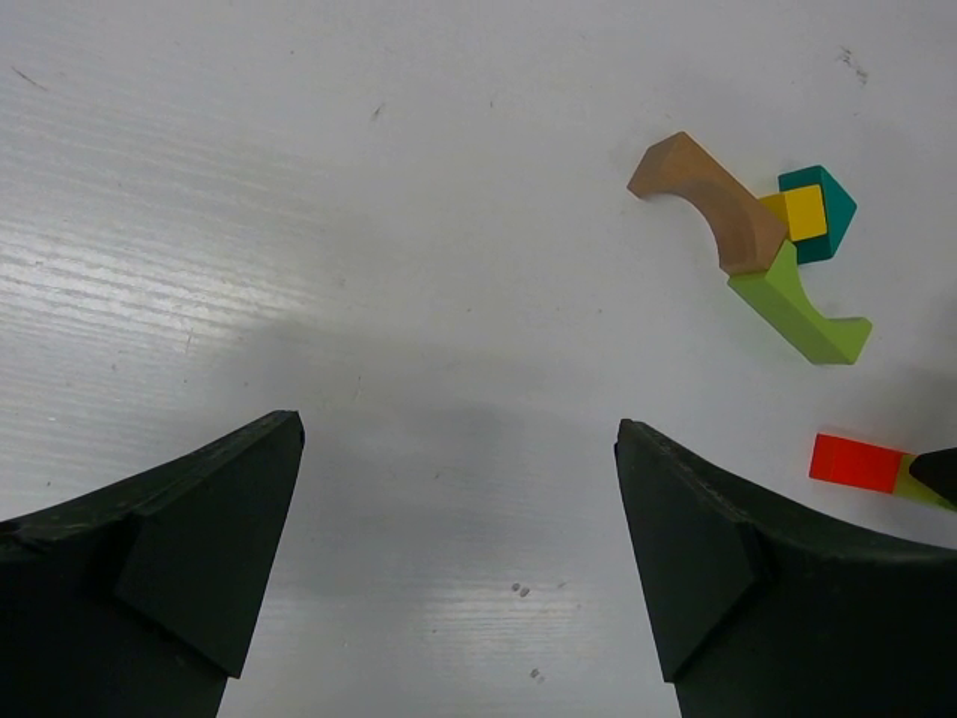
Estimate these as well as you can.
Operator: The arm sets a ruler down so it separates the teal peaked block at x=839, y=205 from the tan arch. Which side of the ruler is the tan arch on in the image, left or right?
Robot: left
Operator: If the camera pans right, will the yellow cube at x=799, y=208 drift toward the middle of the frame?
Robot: yes
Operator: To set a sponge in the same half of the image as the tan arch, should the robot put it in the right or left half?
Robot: right
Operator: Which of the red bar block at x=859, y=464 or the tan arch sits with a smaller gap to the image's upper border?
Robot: the tan arch
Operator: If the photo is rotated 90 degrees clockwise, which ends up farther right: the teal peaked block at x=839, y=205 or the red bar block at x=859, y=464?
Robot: the teal peaked block
